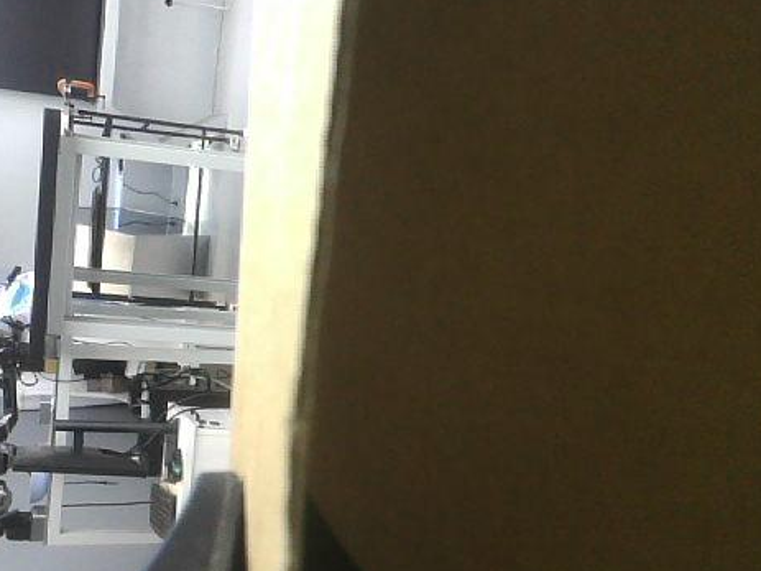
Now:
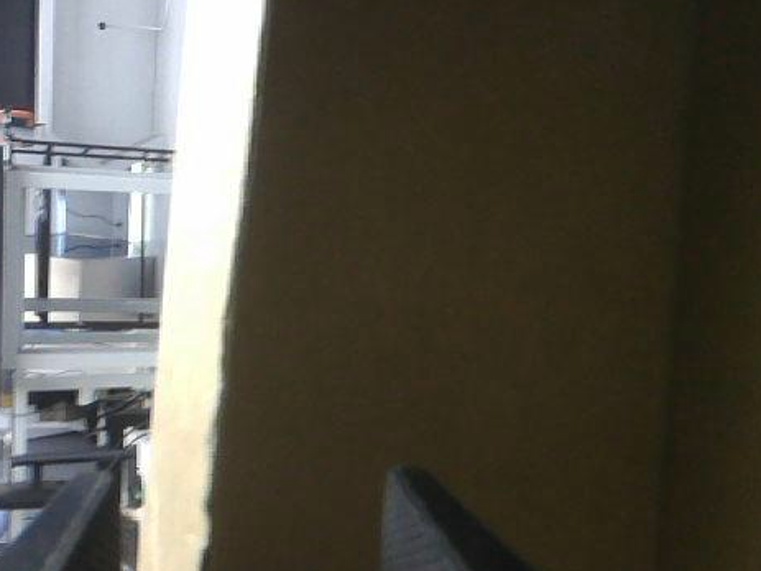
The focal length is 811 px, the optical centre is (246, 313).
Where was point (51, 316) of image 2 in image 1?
[103, 288]
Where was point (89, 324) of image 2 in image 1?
[139, 299]
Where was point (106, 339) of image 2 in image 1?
[155, 314]
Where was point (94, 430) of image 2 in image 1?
[138, 402]
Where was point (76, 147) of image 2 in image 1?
[136, 121]
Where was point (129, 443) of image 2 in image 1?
[171, 417]
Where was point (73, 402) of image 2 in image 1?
[121, 373]
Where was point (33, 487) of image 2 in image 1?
[74, 453]
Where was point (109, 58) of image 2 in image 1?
[175, 32]
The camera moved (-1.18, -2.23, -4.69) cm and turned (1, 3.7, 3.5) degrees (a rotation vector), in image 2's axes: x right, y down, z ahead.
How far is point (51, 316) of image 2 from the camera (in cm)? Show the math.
Same point in image 1: (103, 288)
Lens distortion: small
Without the rotation = (103, 288) rotated by (-1, -3.7, -3.5) degrees = (48, 312)
Disparity in y = 312 - 316 = -4 px, too small to triangulate
Depth by eye ≈ 362.7 cm
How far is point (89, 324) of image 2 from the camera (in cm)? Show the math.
Same point in image 1: (139, 299)
Lens distortion: small
Without the rotation = (139, 299) rotated by (-1, -3.7, -3.5) degrees = (85, 321)
Disparity in x = 85 - 89 = -4 px, too small to triangulate
Depth by eye ≈ 363.9 cm
